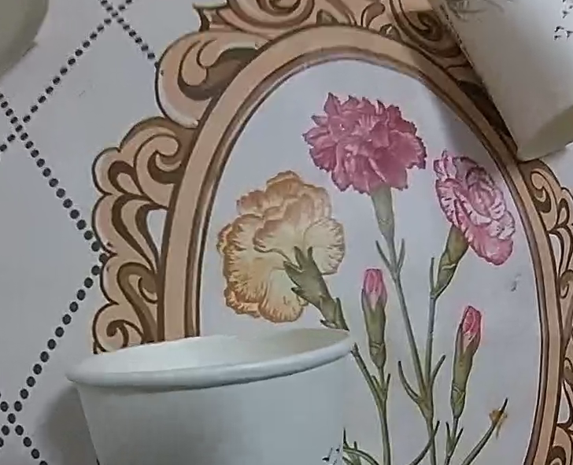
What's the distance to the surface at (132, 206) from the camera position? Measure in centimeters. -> 16.1 centimeters.
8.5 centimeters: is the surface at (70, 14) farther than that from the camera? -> Yes.
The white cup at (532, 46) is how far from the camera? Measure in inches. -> 6.4 inches.
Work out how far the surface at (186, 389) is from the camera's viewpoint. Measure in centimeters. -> 8.4 centimeters.
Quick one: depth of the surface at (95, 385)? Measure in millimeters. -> 89 millimeters.
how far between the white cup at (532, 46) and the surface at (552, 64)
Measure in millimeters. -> 11 millimeters.
